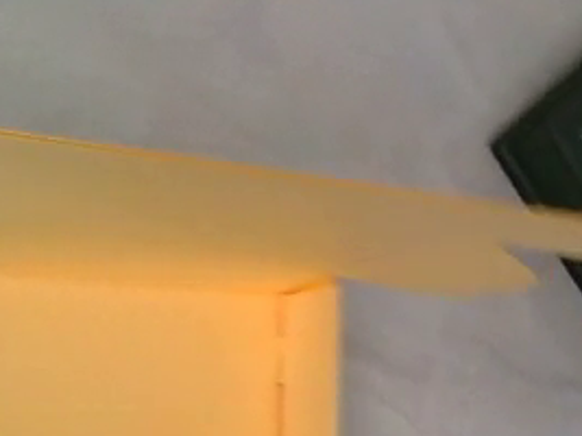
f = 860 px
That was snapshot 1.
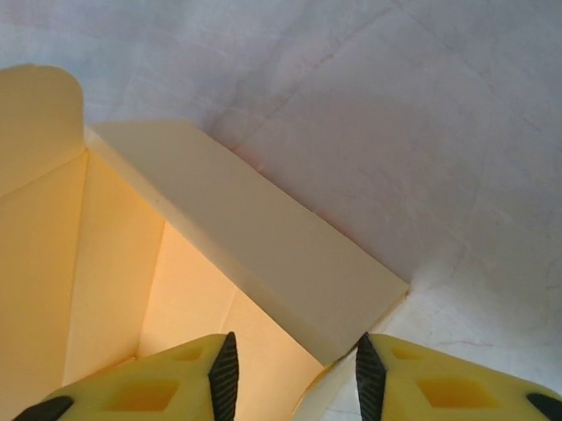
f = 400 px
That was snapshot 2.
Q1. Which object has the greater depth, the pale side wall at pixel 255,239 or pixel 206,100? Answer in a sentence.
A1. Comparing how far the pale side wall at pixel 255,239 and pixel 206,100 are from the camera, the farther is pixel 206,100.

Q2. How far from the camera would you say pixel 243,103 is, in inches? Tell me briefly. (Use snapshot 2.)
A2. Pixel 243,103 has a depth from the camera of 5.5 in.

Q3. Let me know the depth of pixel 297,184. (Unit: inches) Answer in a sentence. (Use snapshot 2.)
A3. Seen from the camera, pixel 297,184 lies at a depth of 5.2 in.

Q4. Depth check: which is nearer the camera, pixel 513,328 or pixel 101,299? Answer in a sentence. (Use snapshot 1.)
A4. For pixel 513,328 versus pixel 101,299, closer to the camera is pixel 101,299.

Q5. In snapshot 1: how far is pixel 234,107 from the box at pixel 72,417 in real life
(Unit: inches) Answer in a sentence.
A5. In the real scene, the box at pixel 72,417 and pixel 234,107 are separated by 5.3 in, point to point.

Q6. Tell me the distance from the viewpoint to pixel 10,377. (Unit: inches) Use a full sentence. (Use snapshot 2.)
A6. The distance from the camera to pixel 10,377 comes out to 5.3 in.

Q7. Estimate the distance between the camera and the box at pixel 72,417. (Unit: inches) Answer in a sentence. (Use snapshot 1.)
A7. The image puts the box at pixel 72,417 at a depth of 12.5 in.

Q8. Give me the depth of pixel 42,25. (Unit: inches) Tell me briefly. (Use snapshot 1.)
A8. In camera coordinates, pixel 42,25 has a depth of 13.0 in.

